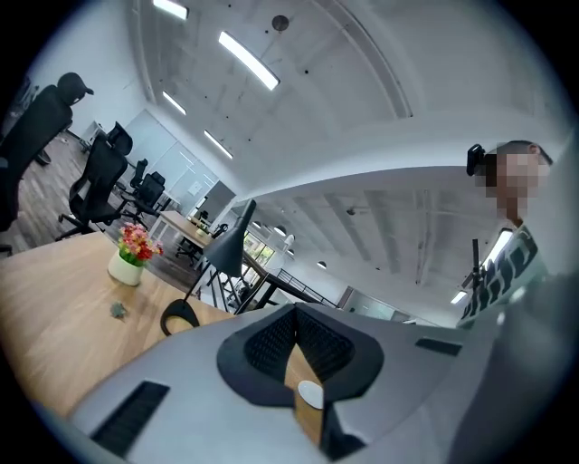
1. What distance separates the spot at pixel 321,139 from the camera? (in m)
2.499
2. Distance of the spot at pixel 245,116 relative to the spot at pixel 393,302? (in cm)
819.0
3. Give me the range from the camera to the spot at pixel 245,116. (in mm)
2965
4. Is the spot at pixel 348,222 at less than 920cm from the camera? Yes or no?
yes
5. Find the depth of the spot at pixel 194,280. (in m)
2.008
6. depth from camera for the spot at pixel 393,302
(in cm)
441.4
